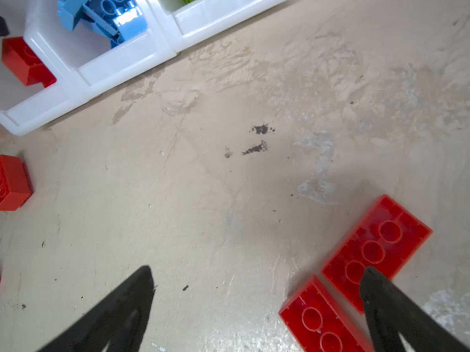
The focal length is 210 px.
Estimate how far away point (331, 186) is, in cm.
16.8
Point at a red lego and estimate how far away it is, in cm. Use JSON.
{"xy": [389, 234], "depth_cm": 12.9}
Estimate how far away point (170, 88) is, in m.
0.240
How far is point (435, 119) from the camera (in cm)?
15.5
